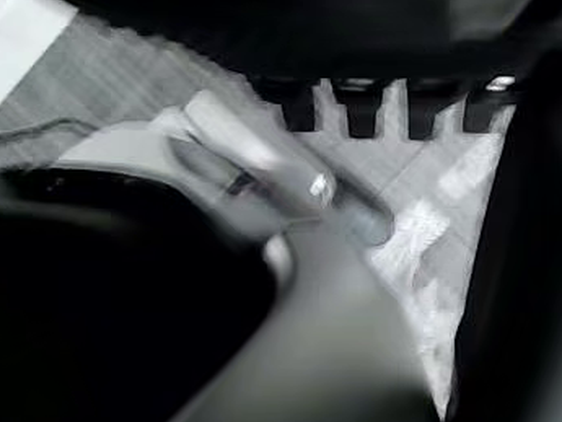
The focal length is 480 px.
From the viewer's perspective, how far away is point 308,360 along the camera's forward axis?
0.236 ft

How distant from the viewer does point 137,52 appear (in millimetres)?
789

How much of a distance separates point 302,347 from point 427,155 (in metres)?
0.582

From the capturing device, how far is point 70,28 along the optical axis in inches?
32.47

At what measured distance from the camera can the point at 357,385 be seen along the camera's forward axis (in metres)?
0.069

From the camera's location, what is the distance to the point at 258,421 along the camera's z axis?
0.062 m

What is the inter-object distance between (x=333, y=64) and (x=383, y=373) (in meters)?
0.045

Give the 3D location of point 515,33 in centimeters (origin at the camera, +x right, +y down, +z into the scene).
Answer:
(2.2, -1.7, 4.3)

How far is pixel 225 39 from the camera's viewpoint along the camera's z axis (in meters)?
0.055

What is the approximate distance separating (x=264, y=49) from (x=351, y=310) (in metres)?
0.048

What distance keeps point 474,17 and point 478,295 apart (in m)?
0.031

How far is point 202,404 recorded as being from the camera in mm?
64

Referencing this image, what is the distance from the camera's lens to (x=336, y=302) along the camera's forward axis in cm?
8.7

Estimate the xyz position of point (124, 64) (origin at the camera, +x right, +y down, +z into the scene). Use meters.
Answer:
(-0.225, -0.220, 0.800)

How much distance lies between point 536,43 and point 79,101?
87.1 centimetres

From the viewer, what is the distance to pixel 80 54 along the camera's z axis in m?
0.825

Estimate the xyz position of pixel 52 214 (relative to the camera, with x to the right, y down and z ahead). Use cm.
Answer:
(-3.7, 0.0, 9.2)

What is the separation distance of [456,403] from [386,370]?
1.6 cm
